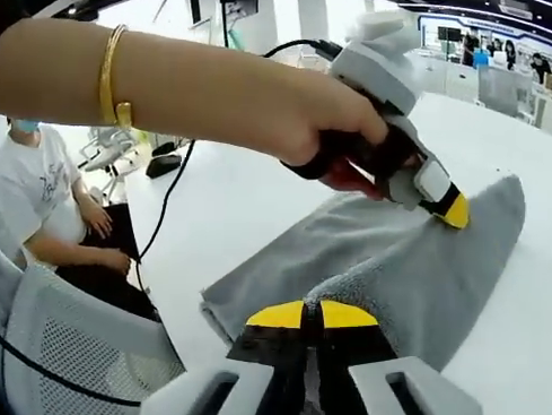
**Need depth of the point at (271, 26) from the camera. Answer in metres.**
about 3.717 m

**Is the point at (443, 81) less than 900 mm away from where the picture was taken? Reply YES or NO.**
NO

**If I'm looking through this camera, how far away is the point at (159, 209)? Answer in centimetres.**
about 41.3 cm

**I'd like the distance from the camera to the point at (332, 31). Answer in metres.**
about 4.021 m

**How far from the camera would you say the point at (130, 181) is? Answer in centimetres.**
about 54.1 cm

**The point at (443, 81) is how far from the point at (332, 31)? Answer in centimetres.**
about 329.8 cm

